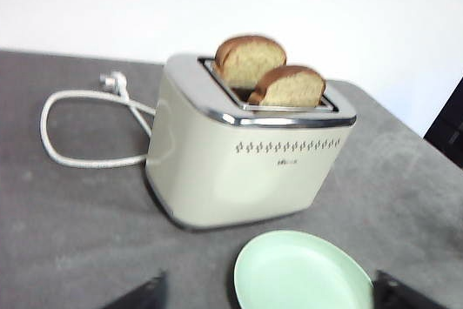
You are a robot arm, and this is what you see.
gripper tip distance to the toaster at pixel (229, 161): 32.4 centimeters
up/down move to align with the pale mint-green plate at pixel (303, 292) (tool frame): Down by 20.6 centimeters
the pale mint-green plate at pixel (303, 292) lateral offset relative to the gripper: Right by 4.0 centimeters
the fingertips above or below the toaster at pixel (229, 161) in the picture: Below
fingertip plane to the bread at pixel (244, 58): 40.2 centimeters
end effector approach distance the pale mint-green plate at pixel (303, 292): 31.4 centimeters
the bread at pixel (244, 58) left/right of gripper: Left
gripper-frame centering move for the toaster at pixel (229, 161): Left by 4.8 centimeters, down by 3.8 centimeters
